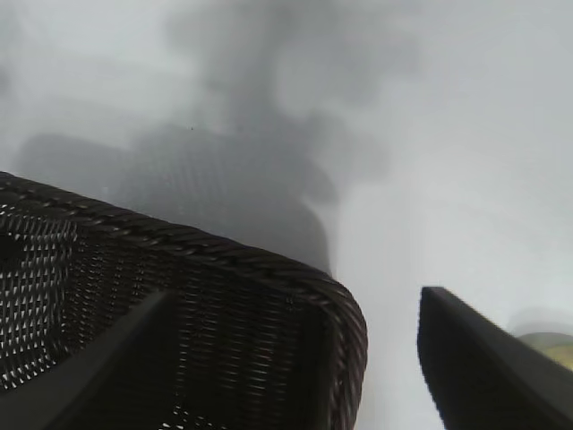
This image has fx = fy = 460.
Is point 532,49 located more distant from the camera compared to point 230,139?
A: No
B: Yes
A
Is point 262,179 located more distant from the camera compared to point 469,288?
A: Yes
B: No
A
Is point 132,117 located more distant from the camera compared to point 48,191?
A: Yes
B: No
A
Compute the depth of point 206,21 in camera coordinates.
A: 359 millimeters
B: 210 millimeters
C: 612 millimeters
D: 123 millimeters
A
From point 48,191, how far is point 262,179?
A: 138 millimeters
B: 204 millimeters
A
